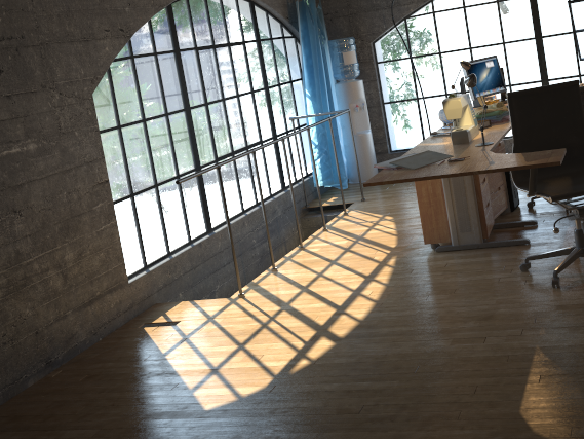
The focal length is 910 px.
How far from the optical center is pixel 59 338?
4987mm

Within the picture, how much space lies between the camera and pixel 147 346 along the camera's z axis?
16.5ft

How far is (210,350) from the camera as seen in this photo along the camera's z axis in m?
4.78

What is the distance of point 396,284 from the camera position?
5.33 m

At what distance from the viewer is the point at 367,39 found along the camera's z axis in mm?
9175

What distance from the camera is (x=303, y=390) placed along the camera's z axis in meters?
4.00

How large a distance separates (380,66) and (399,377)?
27904mm

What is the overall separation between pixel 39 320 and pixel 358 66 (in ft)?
17.4

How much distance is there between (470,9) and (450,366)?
21049 millimetres

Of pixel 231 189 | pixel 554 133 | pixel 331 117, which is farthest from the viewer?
pixel 231 189

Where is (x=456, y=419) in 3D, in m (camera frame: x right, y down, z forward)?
(0.61, 0.74, 3.42)

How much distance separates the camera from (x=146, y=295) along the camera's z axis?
5817 mm

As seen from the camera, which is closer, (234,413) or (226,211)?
(234,413)

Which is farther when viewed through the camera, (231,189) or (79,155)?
(231,189)

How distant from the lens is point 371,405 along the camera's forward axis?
12.1 ft

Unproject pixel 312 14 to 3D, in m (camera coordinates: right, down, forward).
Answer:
(0.19, -1.95, 8.53)

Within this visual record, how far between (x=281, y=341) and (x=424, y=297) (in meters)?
0.85

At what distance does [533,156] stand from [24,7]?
9.21 ft

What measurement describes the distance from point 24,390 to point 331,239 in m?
2.78

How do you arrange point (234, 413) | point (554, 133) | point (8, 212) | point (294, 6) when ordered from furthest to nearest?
point (294, 6), point (554, 133), point (8, 212), point (234, 413)

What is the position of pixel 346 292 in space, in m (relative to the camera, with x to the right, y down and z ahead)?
(0.32, 0.42, 5.36)

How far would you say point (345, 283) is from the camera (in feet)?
18.3

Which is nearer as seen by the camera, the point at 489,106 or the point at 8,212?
the point at 8,212
